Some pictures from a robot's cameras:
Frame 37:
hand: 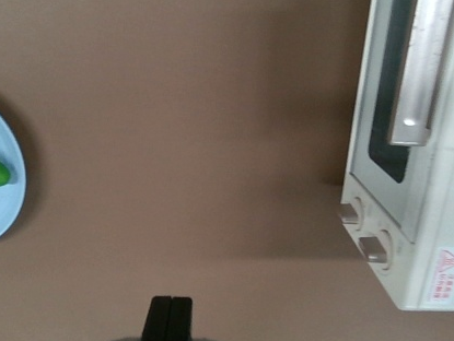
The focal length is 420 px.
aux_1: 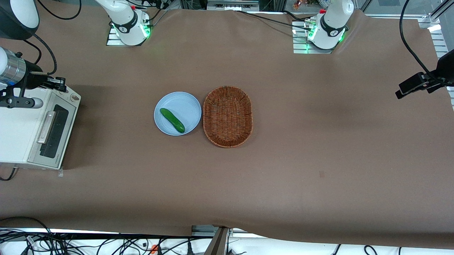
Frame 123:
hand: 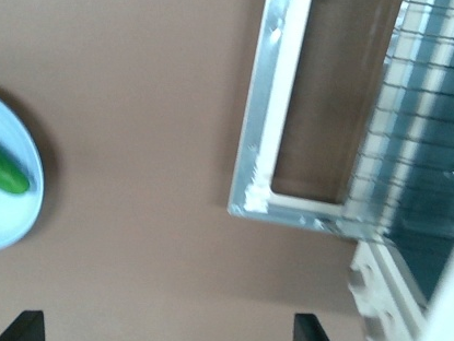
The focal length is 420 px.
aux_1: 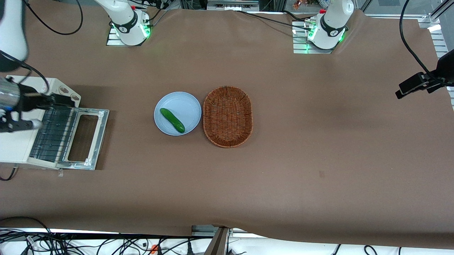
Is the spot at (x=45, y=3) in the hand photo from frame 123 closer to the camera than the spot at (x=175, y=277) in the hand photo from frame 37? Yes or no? Yes
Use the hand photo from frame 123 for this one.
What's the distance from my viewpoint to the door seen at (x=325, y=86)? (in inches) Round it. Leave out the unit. 18
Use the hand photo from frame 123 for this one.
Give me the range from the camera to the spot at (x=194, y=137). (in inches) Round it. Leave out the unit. 19
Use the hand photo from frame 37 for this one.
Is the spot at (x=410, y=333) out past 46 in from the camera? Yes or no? No
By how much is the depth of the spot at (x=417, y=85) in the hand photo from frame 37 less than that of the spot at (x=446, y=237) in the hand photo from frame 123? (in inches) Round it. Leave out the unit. 6
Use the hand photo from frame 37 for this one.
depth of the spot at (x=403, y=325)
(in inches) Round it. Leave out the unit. 25
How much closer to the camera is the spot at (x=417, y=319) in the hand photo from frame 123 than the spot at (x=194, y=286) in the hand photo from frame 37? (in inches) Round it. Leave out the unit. 10
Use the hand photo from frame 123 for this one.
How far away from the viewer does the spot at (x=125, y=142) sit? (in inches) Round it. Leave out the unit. 19
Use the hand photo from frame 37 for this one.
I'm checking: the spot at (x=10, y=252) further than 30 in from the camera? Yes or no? No
